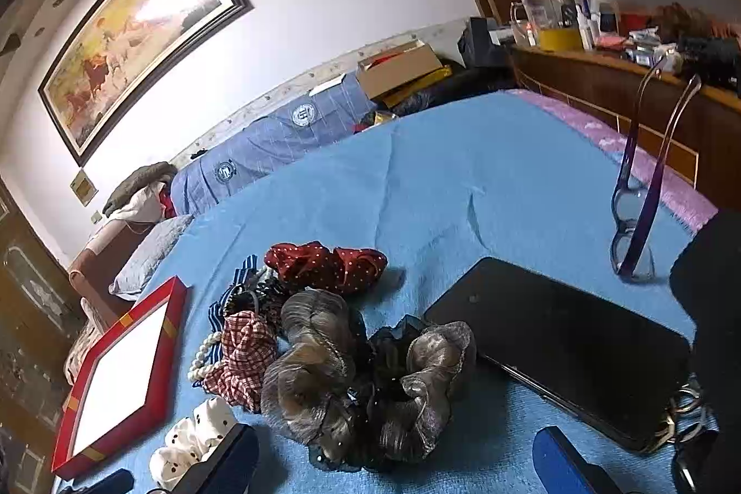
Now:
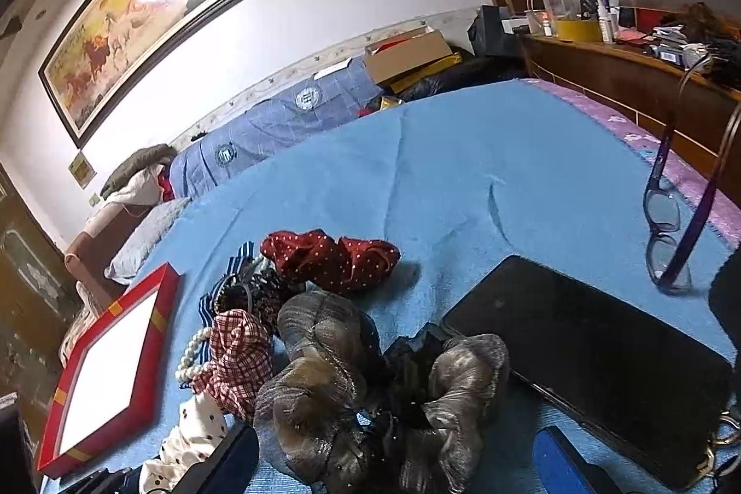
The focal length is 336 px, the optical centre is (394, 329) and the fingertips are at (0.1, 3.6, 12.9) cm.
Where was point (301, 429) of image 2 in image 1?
[300, 399]
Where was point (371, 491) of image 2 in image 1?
[358, 450]
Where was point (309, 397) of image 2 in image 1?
[307, 372]
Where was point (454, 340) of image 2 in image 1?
[429, 328]
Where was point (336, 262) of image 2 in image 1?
[330, 270]
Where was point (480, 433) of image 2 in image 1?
[449, 401]
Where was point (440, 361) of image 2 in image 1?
[415, 344]
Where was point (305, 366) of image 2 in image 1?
[303, 348]
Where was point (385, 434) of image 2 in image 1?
[368, 401]
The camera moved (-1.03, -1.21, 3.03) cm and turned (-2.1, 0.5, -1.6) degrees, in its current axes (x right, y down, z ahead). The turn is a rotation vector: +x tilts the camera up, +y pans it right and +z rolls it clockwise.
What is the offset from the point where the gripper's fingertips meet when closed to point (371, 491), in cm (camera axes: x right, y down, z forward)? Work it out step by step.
Match in image 1: (358, 450)
Lens distortion: too large to triangulate
Depth by eye ~ 11.3 cm
Right of the camera ~ -0.9 cm
Down from the camera ~ 5.9 cm
Offset = (right, down, depth) - fingertips = (-0.9, 5.9, 11.3) - (0.1, 3.6, 12.9) = (-1.0, 2.3, -1.6) cm
Would closing now pinch that exact spot? maybe
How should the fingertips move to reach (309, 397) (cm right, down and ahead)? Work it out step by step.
Match in image 1: (307, 372)
Lens distortion: small
Corrected for the turn = (307, 372) rotated by (2.1, -0.5, 1.6) degrees = (303, 357)
Shift in y = 357 - 397 = -40 px
Pixels from centre = 357 - 329 = 28 px
Depth = (focal length * move down - pixels from centre * move ahead) / shift = (336 * (-1.21) - 28 * 3.03) / (-40) = (-406.56 - 84.84) / (-40) = -491.4 / (-40) = 12.3 cm
Right of the camera ~ -3.3 cm
Down from the camera ~ 2.6 cm
Offset = (right, down, depth) - fingertips = (-3.3, 2.6, 12.3) - (0.1, 3.6, 12.9) = (-3.4, -1.0, -0.6) cm
Would closing now pinch that exact spot? maybe
